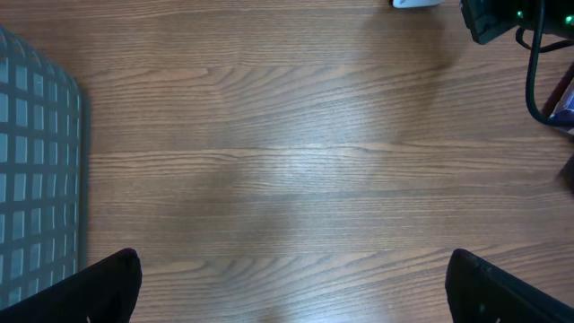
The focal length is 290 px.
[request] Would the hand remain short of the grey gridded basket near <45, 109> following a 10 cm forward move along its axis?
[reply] Yep
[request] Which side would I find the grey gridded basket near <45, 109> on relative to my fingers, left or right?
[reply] left
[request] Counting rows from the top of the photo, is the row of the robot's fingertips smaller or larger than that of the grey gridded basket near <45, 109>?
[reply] Larger
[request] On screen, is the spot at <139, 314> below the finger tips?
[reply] Yep
